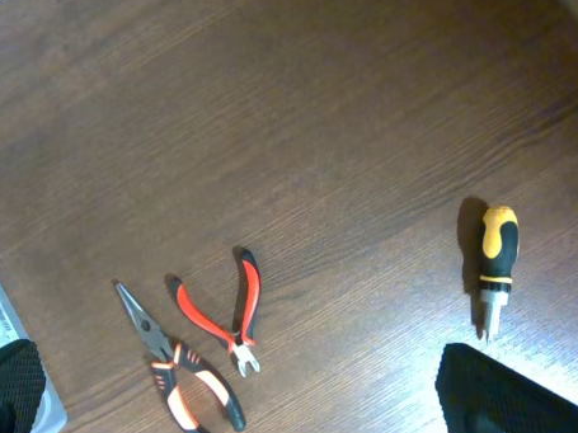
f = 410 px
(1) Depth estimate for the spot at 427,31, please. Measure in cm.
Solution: 43.0 centimeters
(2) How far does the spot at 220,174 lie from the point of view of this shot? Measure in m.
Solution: 0.390 meters
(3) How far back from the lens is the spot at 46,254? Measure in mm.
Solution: 364 millimeters
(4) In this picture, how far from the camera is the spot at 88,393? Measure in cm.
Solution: 35.2 centimeters
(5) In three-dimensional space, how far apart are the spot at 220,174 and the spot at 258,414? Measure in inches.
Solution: 8.7 inches
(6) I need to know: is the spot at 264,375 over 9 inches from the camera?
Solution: yes
